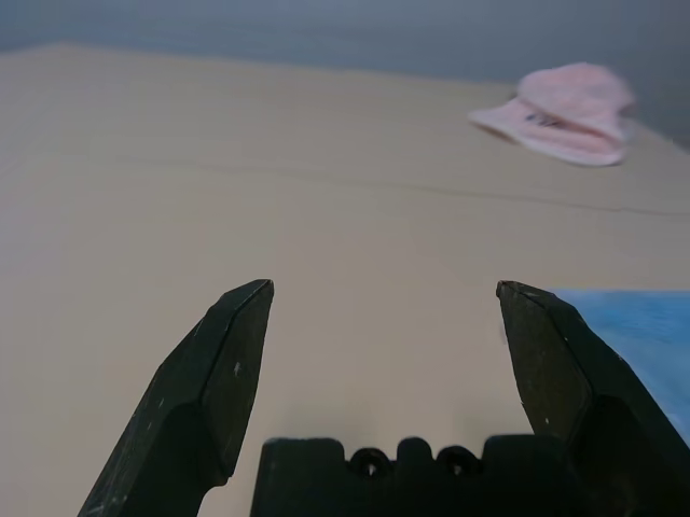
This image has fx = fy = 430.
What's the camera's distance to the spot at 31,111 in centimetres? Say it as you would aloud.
Fifty-seven centimetres.
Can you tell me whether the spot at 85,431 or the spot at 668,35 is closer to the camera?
The spot at 85,431.
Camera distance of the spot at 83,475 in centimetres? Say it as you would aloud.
Seventeen centimetres.
